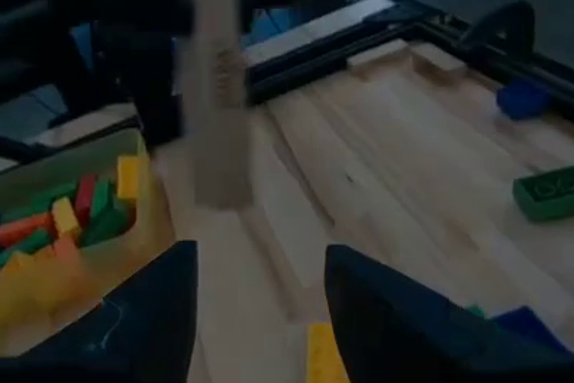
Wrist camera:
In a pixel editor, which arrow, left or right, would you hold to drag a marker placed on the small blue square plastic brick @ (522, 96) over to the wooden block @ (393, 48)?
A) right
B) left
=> B
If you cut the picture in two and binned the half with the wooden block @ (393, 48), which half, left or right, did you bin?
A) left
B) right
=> B
